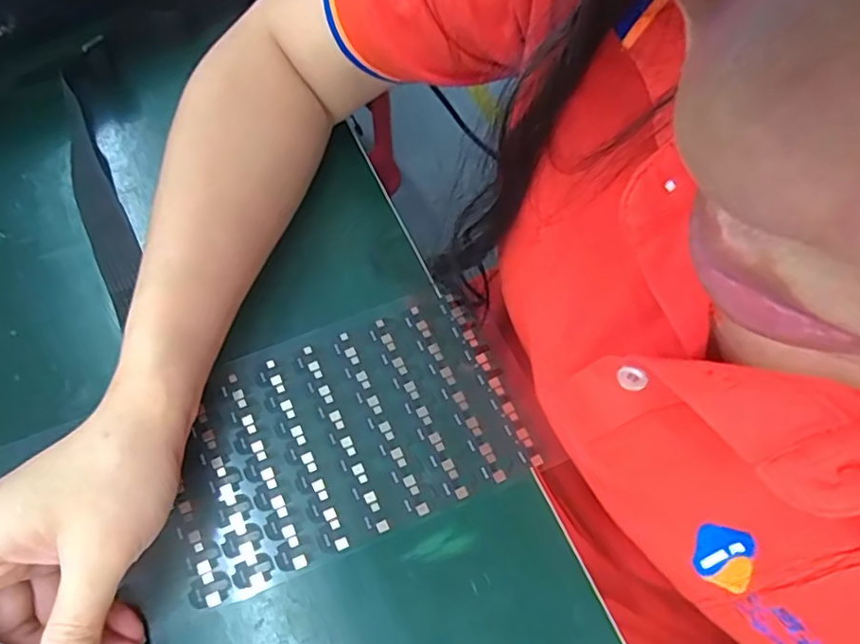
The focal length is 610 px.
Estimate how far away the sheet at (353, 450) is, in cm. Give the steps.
Endpoints: (169, 527), (502, 376)
Actual size: about 18.3 cm
Size in the image = sqrt((502 - 169)^2 + (527 - 376)^2) = 366 px
Depth = focal length * actual size / size in the image = 610 * 18.3 / 366 = 30.5 cm
